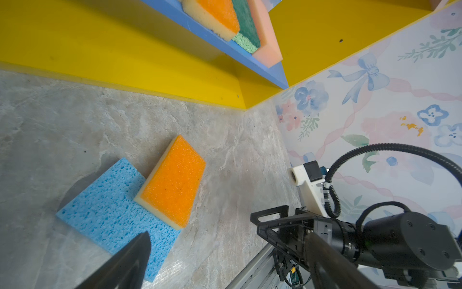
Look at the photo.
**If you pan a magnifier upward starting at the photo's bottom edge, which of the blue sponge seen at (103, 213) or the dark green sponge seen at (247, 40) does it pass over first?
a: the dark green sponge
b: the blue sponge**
b

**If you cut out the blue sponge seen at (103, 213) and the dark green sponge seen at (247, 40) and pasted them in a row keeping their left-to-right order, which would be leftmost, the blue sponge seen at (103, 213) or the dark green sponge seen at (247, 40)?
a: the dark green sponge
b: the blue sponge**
b

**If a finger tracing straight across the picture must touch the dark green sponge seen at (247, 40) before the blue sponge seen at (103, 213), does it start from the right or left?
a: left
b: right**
b

